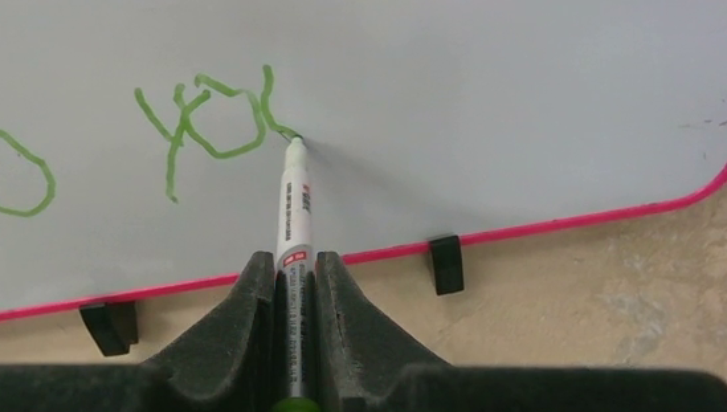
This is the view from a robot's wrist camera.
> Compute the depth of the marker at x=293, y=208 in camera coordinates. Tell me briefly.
Approximately 6.5 in.
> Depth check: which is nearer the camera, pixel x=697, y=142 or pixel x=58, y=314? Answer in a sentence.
Pixel x=697, y=142 is closest.
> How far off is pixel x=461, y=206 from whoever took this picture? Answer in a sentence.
That's 9.7 in.
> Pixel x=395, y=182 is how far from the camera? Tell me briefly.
Roughly 9.3 in.
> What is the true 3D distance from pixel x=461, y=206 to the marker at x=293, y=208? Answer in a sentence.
It's about 4.0 in.
